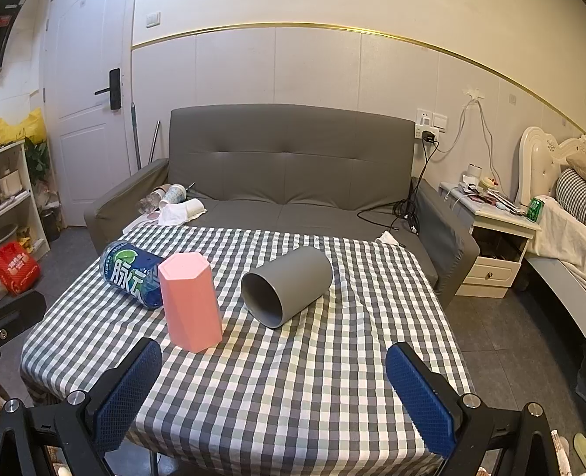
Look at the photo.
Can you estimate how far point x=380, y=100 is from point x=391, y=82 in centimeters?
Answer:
11.1cm.
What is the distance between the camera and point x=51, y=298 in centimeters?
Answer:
95.1cm.
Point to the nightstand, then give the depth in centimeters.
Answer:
x=493, y=241, 116.8cm
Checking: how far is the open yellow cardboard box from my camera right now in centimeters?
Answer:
Open yellow cardboard box not found.
